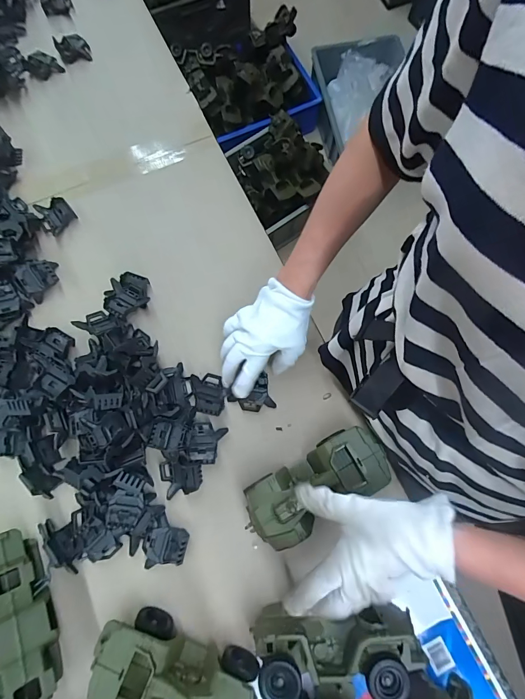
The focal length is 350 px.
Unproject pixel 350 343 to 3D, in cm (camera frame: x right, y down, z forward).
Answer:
(11.0, -0.7, 43.8)

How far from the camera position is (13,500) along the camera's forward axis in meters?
0.474

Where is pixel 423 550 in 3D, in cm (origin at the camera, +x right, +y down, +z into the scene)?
(13.6, 16.9, 29.6)

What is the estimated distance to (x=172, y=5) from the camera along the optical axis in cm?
114.6

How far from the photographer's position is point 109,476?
0.419 m

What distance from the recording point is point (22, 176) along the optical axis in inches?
23.22

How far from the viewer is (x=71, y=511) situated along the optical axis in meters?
0.471

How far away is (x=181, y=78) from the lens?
24.66 inches

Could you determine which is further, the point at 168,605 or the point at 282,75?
the point at 282,75

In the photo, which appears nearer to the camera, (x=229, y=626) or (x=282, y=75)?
(x=229, y=626)

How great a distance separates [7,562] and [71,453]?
0.134 m

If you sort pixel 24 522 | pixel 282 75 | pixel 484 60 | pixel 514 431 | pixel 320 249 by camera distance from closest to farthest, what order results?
1. pixel 484 60
2. pixel 514 431
3. pixel 320 249
4. pixel 24 522
5. pixel 282 75

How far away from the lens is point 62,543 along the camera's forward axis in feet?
1.455

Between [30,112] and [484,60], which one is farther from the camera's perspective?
[30,112]

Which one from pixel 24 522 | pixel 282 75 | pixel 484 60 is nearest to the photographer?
pixel 484 60

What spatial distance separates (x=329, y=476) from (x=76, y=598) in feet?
1.180

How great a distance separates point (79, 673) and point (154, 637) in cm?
15.9

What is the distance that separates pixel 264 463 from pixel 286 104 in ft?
4.228

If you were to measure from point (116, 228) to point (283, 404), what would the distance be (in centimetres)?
39.0

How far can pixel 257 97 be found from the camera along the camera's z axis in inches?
47.90

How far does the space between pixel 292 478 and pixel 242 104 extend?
1.298 meters

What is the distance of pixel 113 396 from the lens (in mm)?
440

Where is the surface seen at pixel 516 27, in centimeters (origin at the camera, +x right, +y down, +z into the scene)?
(11.6, -14.7, 16.0)
